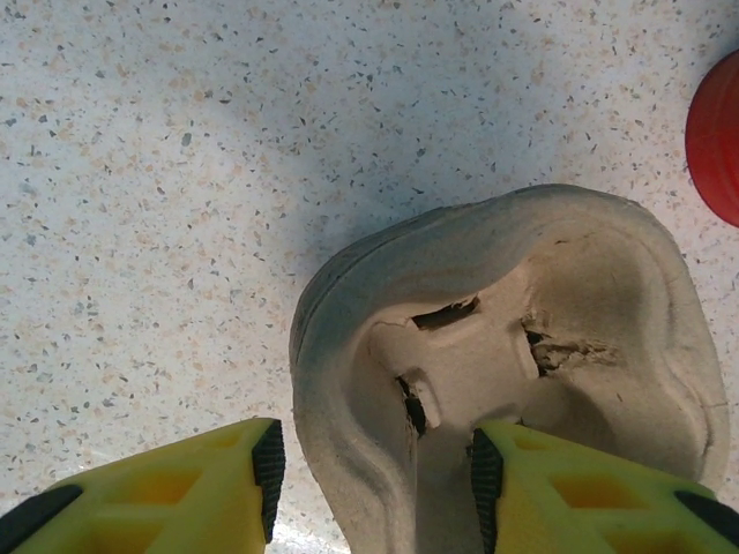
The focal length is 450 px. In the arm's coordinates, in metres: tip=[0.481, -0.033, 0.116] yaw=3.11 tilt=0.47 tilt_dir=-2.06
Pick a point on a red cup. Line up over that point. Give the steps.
Red cup: pixel (711, 129)
Going straight down, the gripper lands at: (366, 423)
Offset right in the picture ≈ 0.174 m
Offset up in the picture ≈ 0.096 m
Picture right, in the arm's axes = (cos(yaw), sin(yaw)) = (cos(3.11), sin(3.11)) = (-1.000, 0.032)
Picture up, in the arm's axes = (-sin(yaw), cos(yaw)) = (-0.032, -1.000)
Move = offset right × picture right + offset up × picture up = 0.174 × (-1.000, 0.032) + 0.096 × (-0.032, -1.000) = (-0.177, -0.090) m
New position = tip + move = (0.481, -0.033) + (-0.177, -0.090) = (0.304, -0.123) m
Length of the move = √((-0.177)² + (-0.090)²) = 0.199 m
Lined up already (within 0.02 m)? 0.199 ≥ 0.02, so no
